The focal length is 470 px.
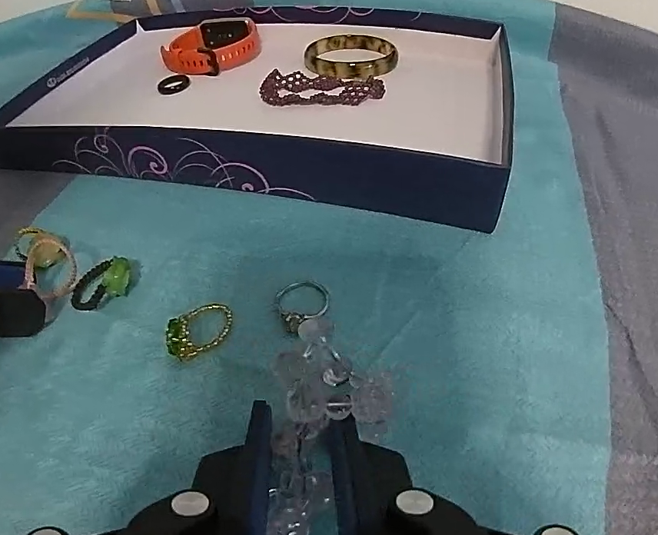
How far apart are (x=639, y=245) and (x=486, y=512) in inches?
5.29

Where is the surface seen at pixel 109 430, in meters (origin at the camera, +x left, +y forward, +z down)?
(0.066, 0.125, 0.049)

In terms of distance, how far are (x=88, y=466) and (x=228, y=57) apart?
0.868ft

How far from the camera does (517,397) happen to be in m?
0.128

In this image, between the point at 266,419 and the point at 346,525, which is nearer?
the point at 346,525

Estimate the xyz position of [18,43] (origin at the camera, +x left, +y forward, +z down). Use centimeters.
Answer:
(38.8, 45.7, -29.6)

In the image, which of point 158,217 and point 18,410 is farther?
point 158,217

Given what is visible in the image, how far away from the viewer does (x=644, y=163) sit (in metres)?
0.212

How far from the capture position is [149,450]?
12.1 cm

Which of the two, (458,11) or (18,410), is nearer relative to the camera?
(18,410)

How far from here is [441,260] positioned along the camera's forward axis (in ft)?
0.554

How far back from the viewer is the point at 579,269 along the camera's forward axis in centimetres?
16.3

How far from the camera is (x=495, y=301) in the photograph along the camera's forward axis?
0.505ft

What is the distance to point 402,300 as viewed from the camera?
0.156 metres

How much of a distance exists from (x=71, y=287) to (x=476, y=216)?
0.161m

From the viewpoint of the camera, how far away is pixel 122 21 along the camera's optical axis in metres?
0.416

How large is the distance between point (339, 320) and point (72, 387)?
0.092m

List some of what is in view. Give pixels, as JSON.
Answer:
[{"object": "clear crystal bracelet", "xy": [321, 391]}]
